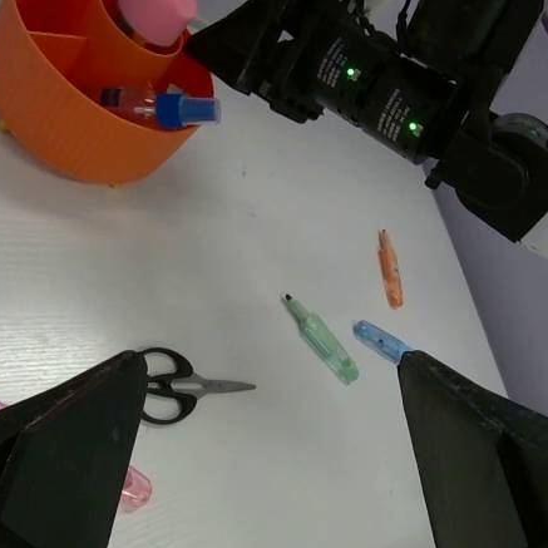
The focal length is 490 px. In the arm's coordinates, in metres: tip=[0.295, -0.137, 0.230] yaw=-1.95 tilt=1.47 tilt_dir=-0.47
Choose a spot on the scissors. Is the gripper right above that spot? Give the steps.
Scissors: at (159, 384)
Where the gripper would land: (39, 479)
Gap right in the image ~ 0.067 m
Gap up in the image ~ 0.077 m
Image right, in the arm's axes = (cos(yaw), sin(yaw)) = (cos(-1.95), sin(-1.95)) = (-0.370, -0.929)
Image up, in the arm's axes = (-sin(yaw), cos(yaw)) = (0.929, -0.370)
Move = gap right * image right + gap up * image up = 0.067 * (-0.370, -0.929) + 0.077 * (0.929, -0.370) = (0.047, -0.091) m
Target = tip + move = (0.295, -0.137) + (0.047, -0.091) = (0.342, -0.228) m
Distance to move = sqrt(0.047**2 + (-0.091)**2) = 0.102 m
Lined up (within 0.02 m)? 0.102 >= 0.02, so no
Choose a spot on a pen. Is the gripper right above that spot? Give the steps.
Pen: at (314, 330)
Where the gripper would land: (39, 479)
Gap right in the image ~ 0.220 m
Gap up in the image ~ 0.174 m
Image right, in the arm's axes = (cos(yaw), sin(yaw)) = (cos(-1.95), sin(-1.95)) = (-0.370, -0.929)
Image up, in the arm's axes = (-sin(yaw), cos(yaw)) = (0.929, -0.370)
Move = gap right * image right + gap up * image up = 0.220 * (-0.370, -0.929) + 0.174 * (0.929, -0.370) = (0.080, -0.269) m
Target = tip + move = (0.295, -0.137) + (0.080, -0.269) = (0.375, -0.406) m
Distance to move = sqrt(0.080**2 + (-0.269)**2) = 0.281 m
Lined up (within 0.02 m)? 0.281 >= 0.02, so no
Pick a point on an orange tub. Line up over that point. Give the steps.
Orange tub: at (52, 48)
Where the gripper would land: (39, 479)
Gap right in the image ~ -0.082 m, after correcting for the viewing angle (in raw pixels, the point is right of the landing spot)
Gap up in the image ~ 0.238 m
Image right, in the arm's axes = (cos(yaw), sin(yaw)) = (cos(-1.95), sin(-1.95)) = (-0.370, -0.929)
Image up, in the arm's axes = (-sin(yaw), cos(yaw)) = (0.929, -0.370)
Move = gap right * image right + gap up * image up = -0.082 * (-0.370, -0.929) + 0.238 * (0.929, -0.370) = (0.251, -0.012) m
Target = tip + move = (0.295, -0.137) + (0.251, -0.012) = (0.546, -0.149) m
Distance to move = sqrt(0.251**2 + (-0.012)**2) = 0.251 m
Lined up before the move (within 0.02 m)? 0.251 >= 0.02, so no
